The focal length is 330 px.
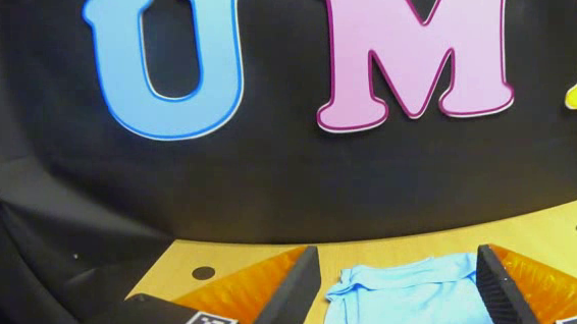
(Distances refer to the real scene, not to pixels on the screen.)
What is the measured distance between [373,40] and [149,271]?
0.71 meters

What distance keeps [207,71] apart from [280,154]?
7.79 inches

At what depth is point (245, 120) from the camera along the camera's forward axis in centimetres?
53.8

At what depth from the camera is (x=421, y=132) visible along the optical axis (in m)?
0.52

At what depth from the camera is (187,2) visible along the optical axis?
45.9cm

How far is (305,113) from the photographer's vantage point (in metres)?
0.52

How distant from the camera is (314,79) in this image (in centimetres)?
49.3

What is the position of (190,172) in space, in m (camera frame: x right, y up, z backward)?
(-0.190, -0.029, -0.607)

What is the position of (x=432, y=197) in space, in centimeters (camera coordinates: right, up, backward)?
(27.2, -8.5, -58.6)

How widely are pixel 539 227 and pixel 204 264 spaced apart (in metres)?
0.73

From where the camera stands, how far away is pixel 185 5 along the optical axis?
0.46 metres

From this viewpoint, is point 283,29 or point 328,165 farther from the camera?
point 328,165

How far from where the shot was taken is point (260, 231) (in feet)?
2.24

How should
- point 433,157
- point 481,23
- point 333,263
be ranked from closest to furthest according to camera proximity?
point 481,23 → point 433,157 → point 333,263

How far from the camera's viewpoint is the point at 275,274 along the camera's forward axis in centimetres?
13.2

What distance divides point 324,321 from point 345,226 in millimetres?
238

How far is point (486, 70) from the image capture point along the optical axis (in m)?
0.44

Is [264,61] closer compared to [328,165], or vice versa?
[264,61]

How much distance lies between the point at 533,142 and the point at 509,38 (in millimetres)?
244

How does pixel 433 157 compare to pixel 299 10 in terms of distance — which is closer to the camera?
pixel 299 10

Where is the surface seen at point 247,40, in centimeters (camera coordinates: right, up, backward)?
(-7.4, 20.7, -47.7)

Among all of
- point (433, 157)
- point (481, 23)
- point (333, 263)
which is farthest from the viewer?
point (333, 263)

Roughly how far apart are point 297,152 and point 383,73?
0.21 metres
